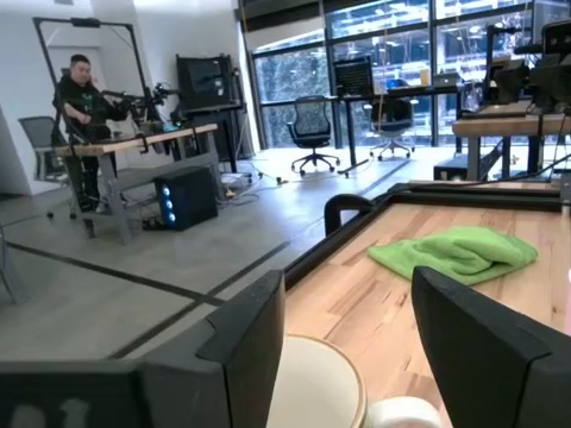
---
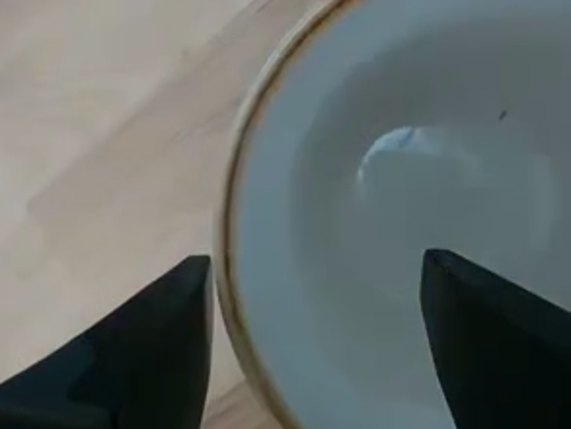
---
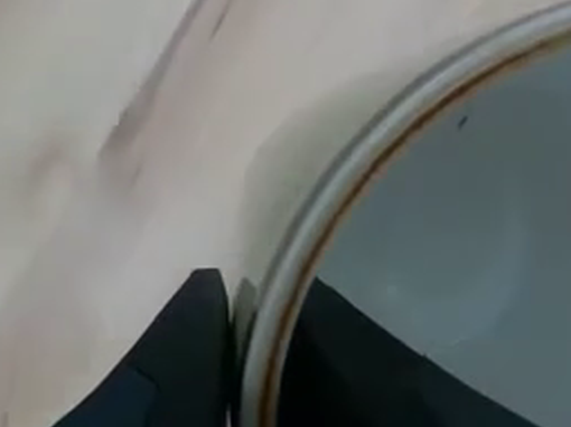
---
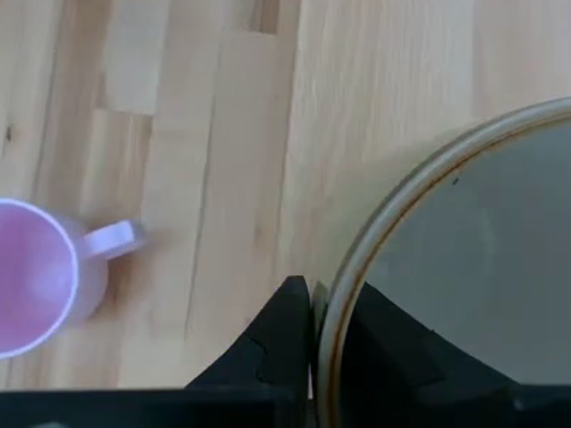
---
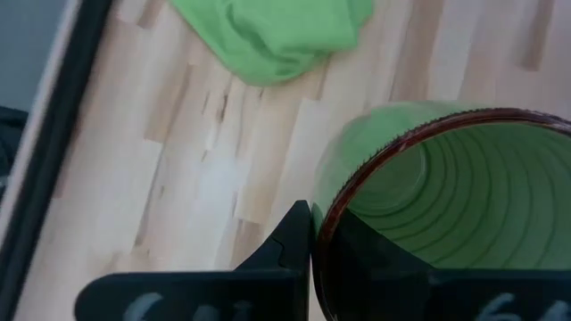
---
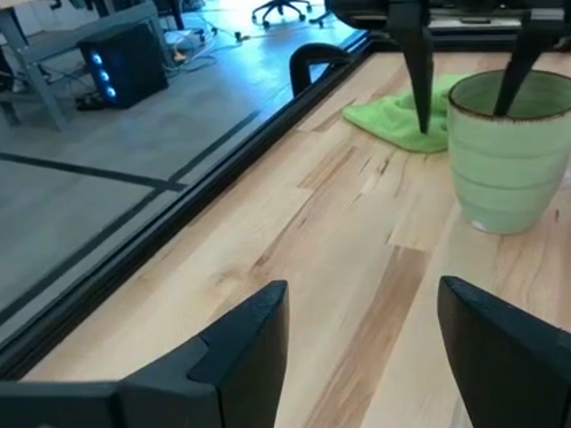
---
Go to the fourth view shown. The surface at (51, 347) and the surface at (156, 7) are 27 centimeters apart.
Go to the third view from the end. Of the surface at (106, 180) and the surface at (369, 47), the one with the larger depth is the surface at (106, 180).
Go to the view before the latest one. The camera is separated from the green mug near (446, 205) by 14 centimeters.
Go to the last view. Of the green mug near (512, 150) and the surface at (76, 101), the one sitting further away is the surface at (76, 101).
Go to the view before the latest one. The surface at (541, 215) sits 11 centimeters from the camera.
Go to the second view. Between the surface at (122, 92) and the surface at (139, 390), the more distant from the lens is the surface at (122, 92).
